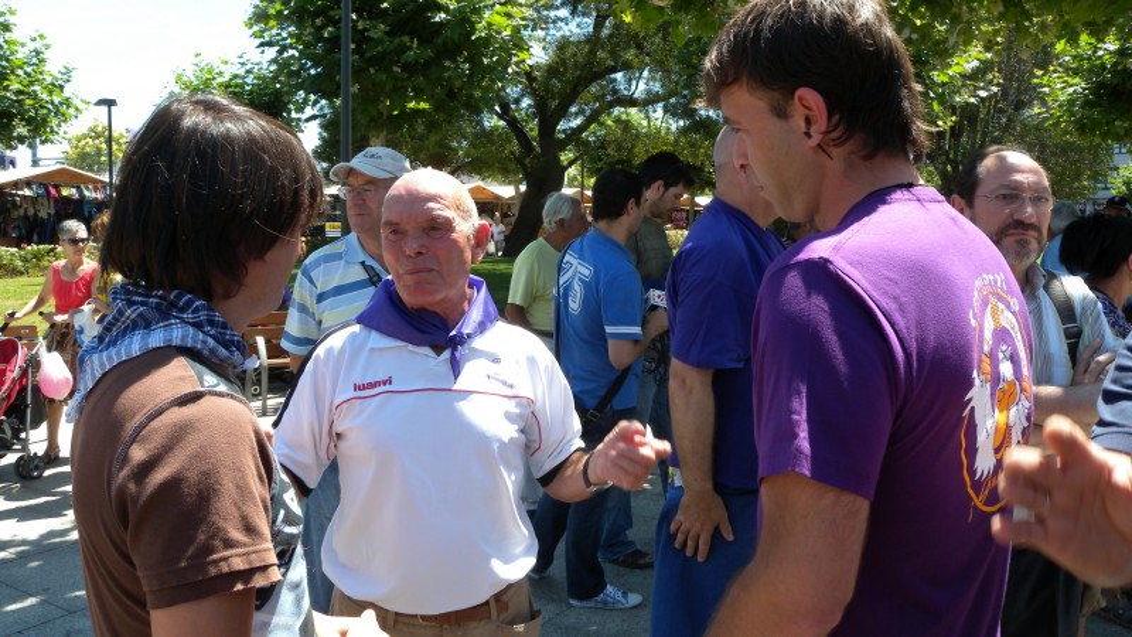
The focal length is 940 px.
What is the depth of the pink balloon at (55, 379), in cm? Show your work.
Endpoints: (55, 351), (55, 401)
Physical span ≈ 34.6 cm
Span in the image = 401 - 351 = 50 px
Distance = focal length · physical span / span in the image = 940 · 34.6 / 50 = 650.5 cm
